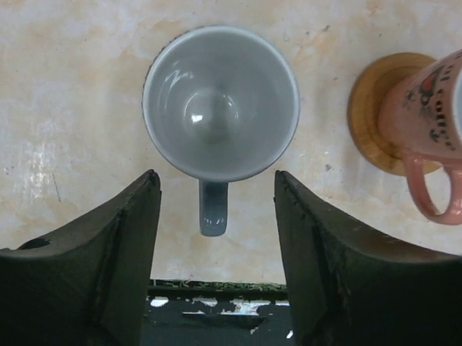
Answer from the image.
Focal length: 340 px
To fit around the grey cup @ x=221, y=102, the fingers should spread 6.7 centimeters.
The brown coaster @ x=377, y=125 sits 24.3 centimeters from the camera.
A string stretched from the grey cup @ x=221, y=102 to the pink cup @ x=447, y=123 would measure 13.0 centimeters.
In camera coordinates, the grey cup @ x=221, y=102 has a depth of 23.3 centimeters.
